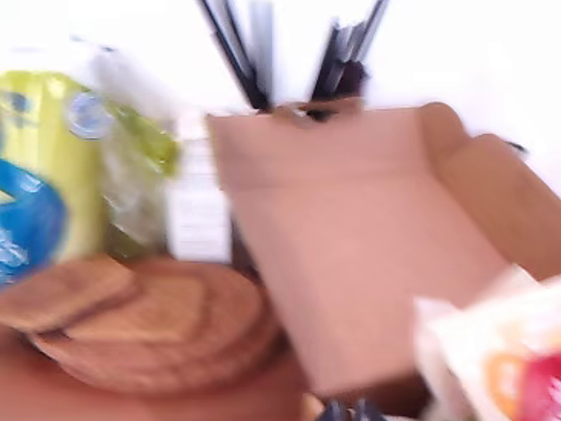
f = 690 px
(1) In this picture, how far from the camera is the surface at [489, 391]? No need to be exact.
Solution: ~35 cm
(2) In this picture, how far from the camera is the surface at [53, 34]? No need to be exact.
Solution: ~66 cm
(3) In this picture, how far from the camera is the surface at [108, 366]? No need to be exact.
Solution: ~50 cm
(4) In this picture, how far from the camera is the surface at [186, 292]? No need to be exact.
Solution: ~59 cm
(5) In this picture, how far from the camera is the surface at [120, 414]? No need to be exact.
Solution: ~48 cm
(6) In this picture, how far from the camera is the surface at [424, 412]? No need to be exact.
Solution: ~43 cm
